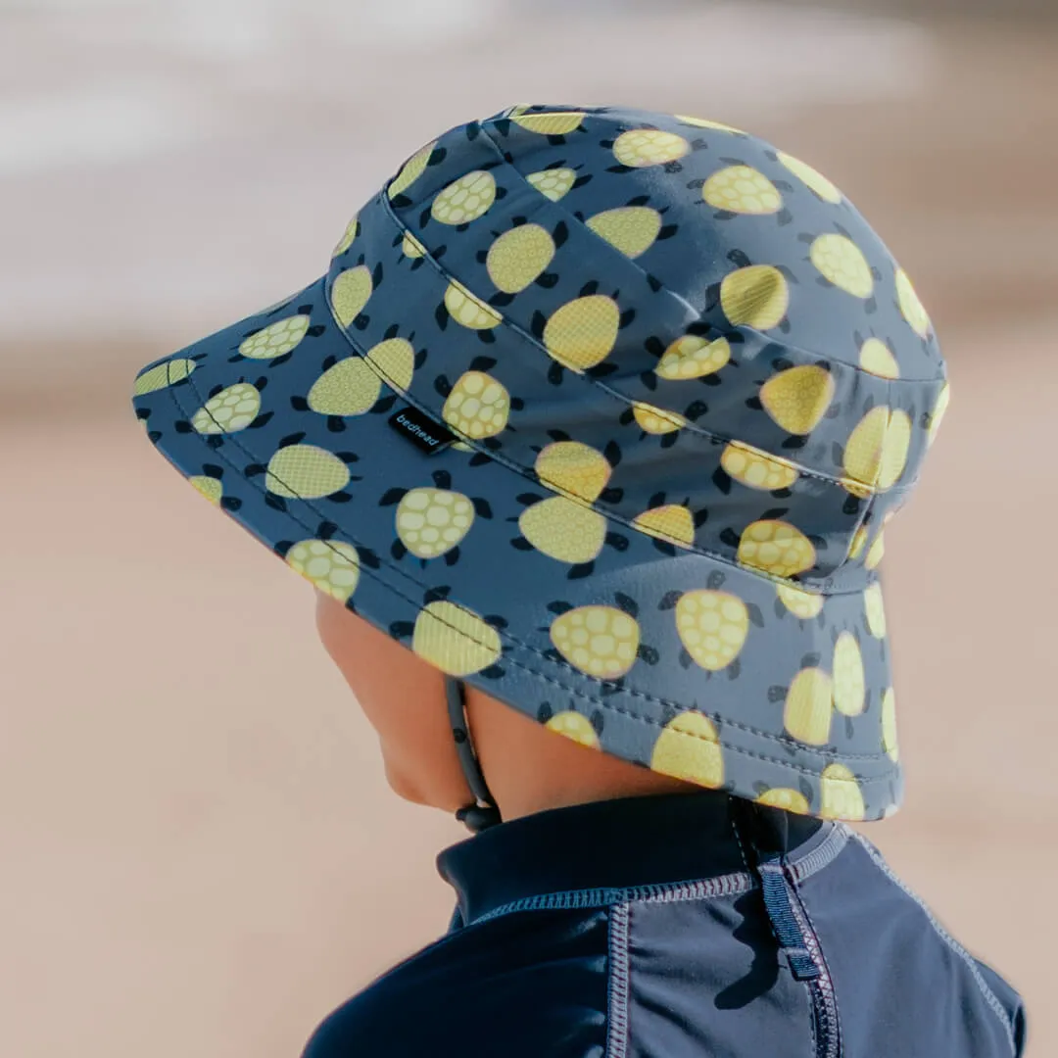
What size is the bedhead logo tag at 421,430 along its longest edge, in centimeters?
Roughly 1.9cm.
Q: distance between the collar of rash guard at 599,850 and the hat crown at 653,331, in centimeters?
Roughly 14.4cm.
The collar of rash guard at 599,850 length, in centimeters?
Roughly 10.7cm.
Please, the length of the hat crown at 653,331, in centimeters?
Roughly 17.2cm.
